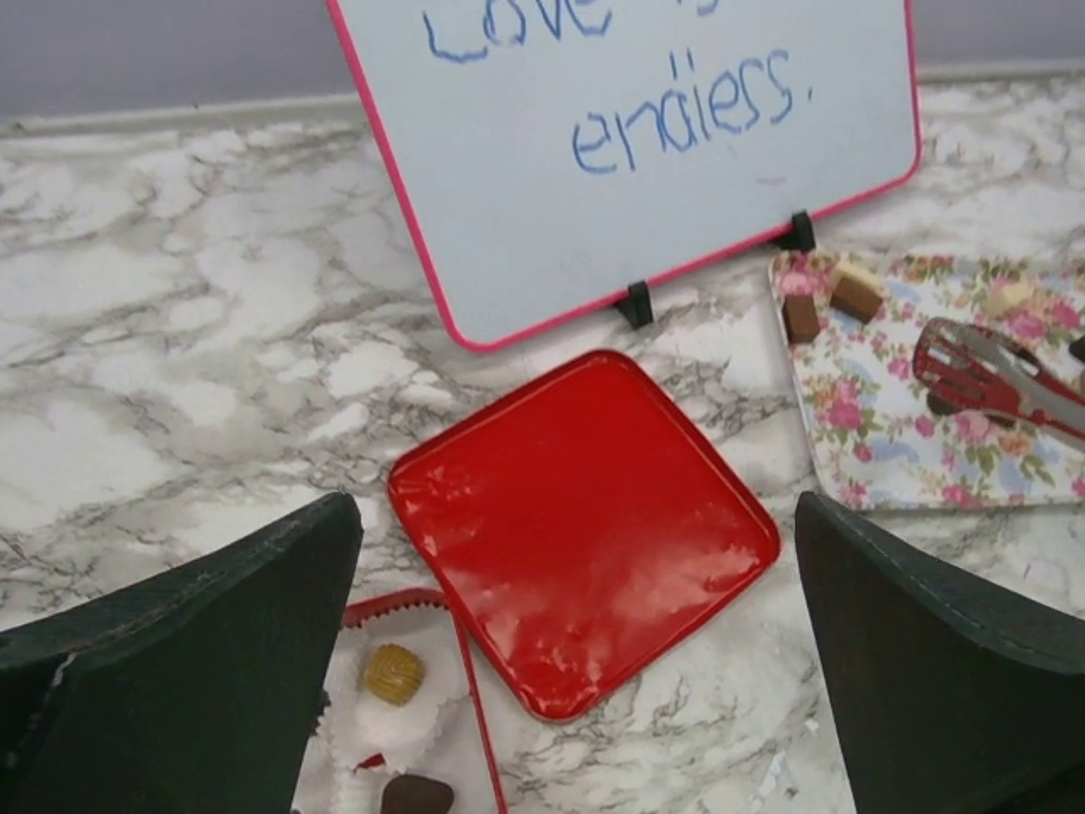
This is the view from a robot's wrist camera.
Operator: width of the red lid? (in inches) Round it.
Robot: The true width of the red lid is 7 inches.
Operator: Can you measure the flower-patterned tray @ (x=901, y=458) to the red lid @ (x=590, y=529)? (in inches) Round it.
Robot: The direct distance between the flower-patterned tray @ (x=901, y=458) and the red lid @ (x=590, y=529) works out to 9 inches.
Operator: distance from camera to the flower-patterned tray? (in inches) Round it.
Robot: The flower-patterned tray sits 20 inches from the camera.
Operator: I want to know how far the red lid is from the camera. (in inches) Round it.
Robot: The red lid is at a depth of 18 inches.
